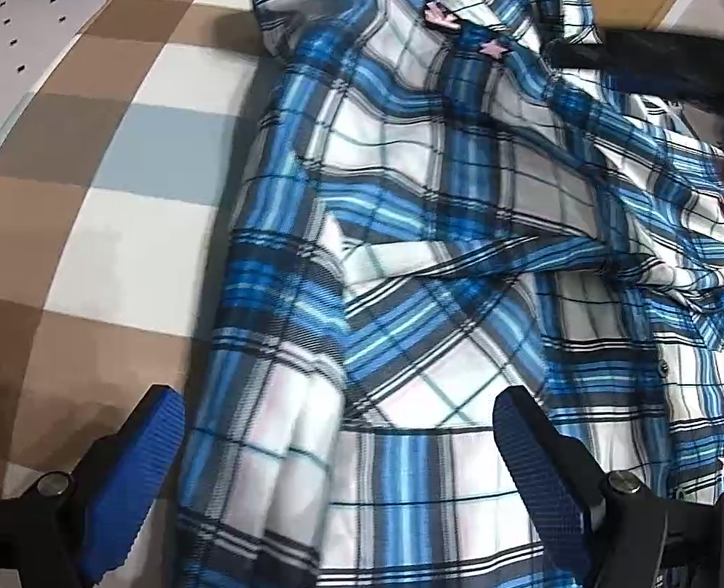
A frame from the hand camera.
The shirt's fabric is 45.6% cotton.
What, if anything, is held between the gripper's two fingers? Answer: nothing
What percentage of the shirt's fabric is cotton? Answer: 45.6%
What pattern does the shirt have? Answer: plaid
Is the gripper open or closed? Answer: open
What is the direct line distance between the surface at 311,180 and the checked table cover at 61,185 (inches)? Answer: 4.5 in.
